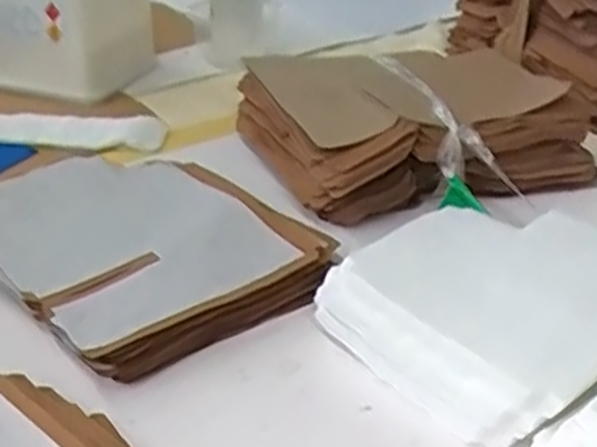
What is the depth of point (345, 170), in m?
0.701
